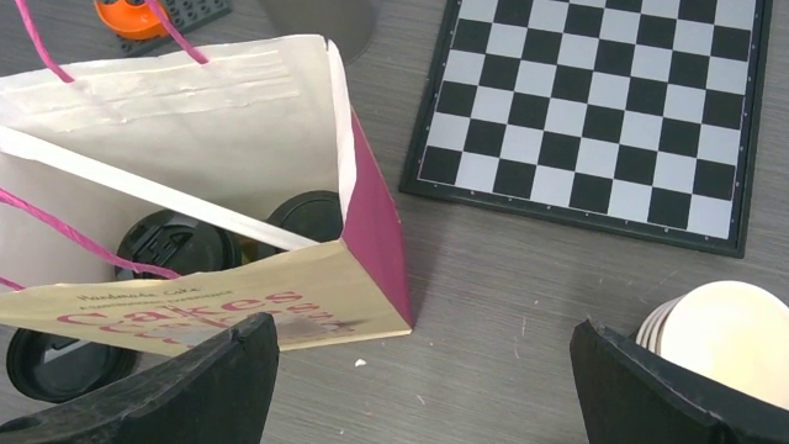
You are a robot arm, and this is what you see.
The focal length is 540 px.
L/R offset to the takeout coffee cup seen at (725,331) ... right by 0.181 m
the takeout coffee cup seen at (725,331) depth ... 0.323 m
